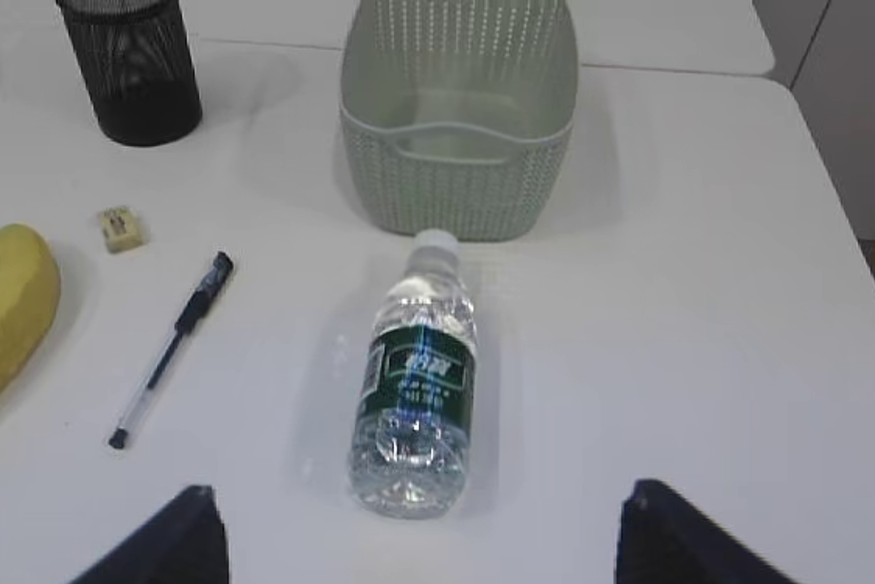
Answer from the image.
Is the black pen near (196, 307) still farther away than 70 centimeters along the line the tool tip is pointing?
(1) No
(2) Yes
1
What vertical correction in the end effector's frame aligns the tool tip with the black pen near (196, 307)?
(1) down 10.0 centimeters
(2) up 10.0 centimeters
1
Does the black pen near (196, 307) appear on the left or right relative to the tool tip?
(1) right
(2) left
2
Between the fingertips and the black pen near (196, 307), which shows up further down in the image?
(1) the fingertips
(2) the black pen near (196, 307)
1
